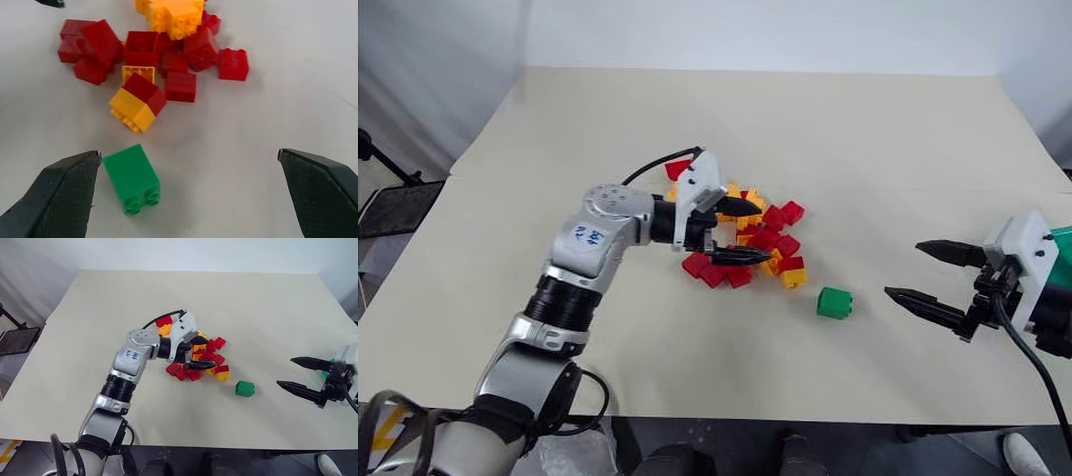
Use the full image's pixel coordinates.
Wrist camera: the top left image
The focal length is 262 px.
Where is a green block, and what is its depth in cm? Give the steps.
Pixel: (131, 178)
Opposite edges: (121, 150), (146, 206)
Span in the image = sqrt((146 - 121)**2 + (206 - 150)**2) = 61 px
Actual span ~ 4.4 cm
Distance from the camera = focal length * actual span / span in the image = 262 * 4.4 / 61 = 18.9 cm
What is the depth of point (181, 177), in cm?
21.2
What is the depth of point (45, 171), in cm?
7.3
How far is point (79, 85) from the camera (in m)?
0.261
